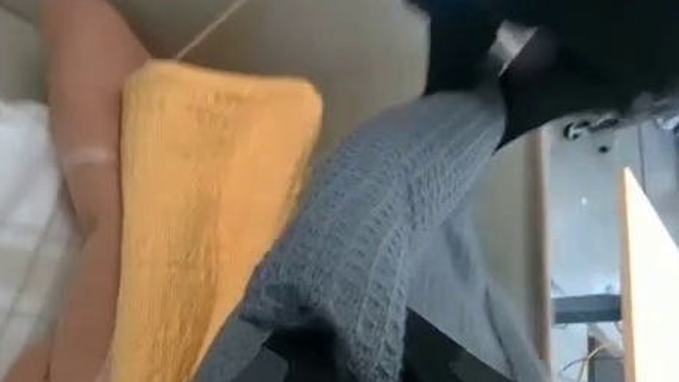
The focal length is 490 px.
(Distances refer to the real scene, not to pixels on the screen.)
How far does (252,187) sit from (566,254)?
3003 millimetres

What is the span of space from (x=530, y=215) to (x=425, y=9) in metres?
0.130

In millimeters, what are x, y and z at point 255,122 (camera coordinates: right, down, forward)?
(-43, -35, 248)

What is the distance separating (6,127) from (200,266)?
0.112m

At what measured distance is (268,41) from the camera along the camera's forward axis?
0.278m

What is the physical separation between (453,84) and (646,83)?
2.83 inches

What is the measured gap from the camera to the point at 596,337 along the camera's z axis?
236.3cm

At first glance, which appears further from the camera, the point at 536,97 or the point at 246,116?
the point at 246,116

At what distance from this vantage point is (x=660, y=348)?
1.455 m

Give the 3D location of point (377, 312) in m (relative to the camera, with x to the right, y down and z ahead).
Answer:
(0.006, 0.019, 0.076)

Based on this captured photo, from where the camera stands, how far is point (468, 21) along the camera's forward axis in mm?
157

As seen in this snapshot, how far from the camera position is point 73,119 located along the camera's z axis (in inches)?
8.85

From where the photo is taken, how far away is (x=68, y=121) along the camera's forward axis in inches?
8.85

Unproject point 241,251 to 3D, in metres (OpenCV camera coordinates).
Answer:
(-0.047, 0.029, 0.228)

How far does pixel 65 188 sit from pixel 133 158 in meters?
0.043

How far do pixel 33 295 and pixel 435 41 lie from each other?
0.210m

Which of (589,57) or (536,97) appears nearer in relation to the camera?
(589,57)

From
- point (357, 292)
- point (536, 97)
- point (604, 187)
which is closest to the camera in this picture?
point (357, 292)

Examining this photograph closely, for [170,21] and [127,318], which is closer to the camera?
[127,318]

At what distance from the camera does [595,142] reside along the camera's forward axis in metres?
3.585

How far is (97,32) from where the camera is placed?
0.765 ft

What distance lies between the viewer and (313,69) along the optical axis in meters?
0.286

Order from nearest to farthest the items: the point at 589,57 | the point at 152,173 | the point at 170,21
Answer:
the point at 589,57
the point at 152,173
the point at 170,21
